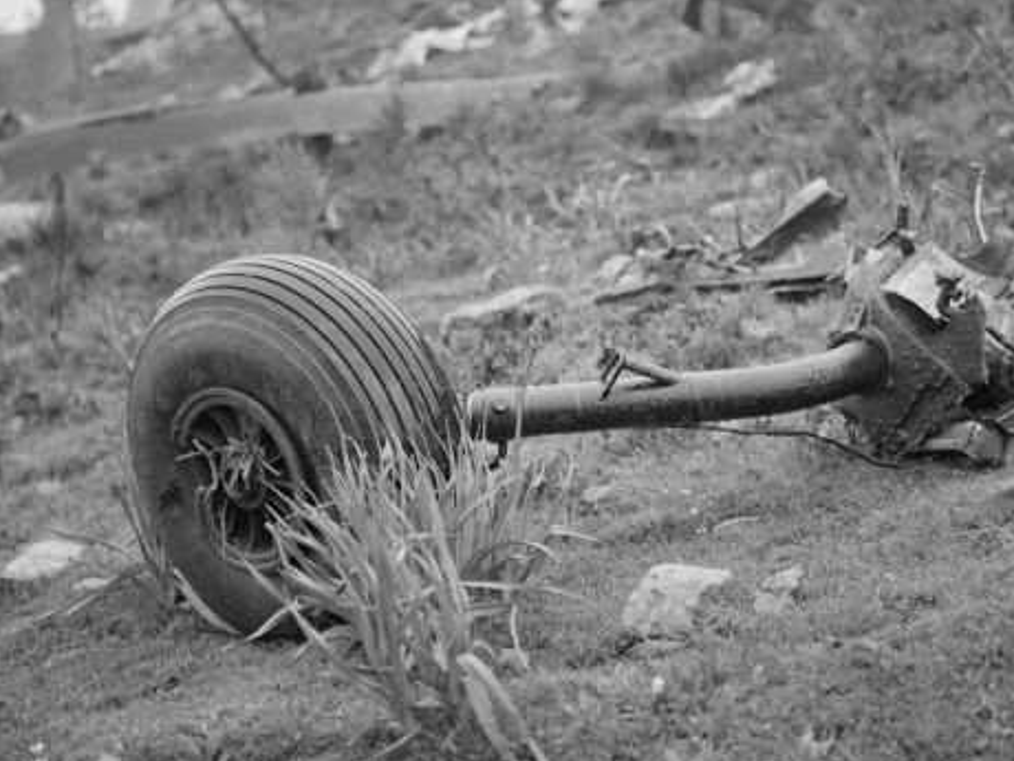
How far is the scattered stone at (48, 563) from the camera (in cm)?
493.0
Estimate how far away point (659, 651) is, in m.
3.189
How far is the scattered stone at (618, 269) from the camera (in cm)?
680.9
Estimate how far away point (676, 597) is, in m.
3.371
